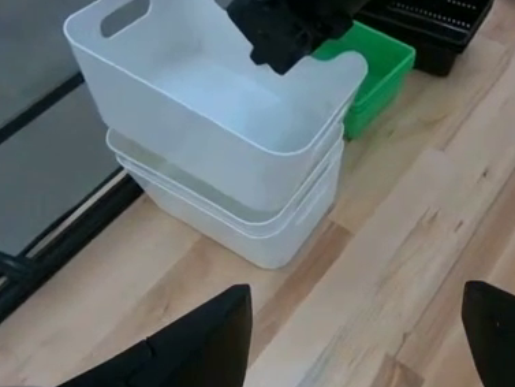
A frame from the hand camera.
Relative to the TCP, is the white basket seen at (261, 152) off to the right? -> no
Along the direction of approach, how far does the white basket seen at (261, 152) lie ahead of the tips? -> 20.7 centimetres
